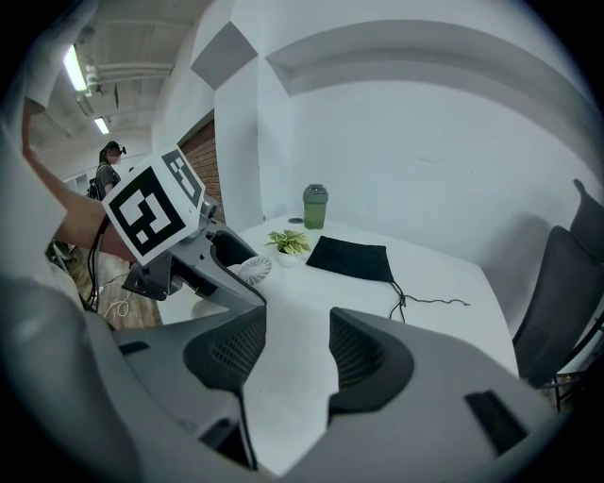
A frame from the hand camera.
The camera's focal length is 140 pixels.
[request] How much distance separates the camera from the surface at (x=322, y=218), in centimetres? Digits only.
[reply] 49.7
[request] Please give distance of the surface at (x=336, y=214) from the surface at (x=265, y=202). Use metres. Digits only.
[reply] 0.324
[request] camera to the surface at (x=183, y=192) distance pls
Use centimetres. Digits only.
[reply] 9.2
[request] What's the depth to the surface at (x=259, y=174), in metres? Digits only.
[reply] 0.551
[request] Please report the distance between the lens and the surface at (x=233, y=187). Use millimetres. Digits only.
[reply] 696
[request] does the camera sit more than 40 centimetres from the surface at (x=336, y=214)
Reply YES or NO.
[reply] YES
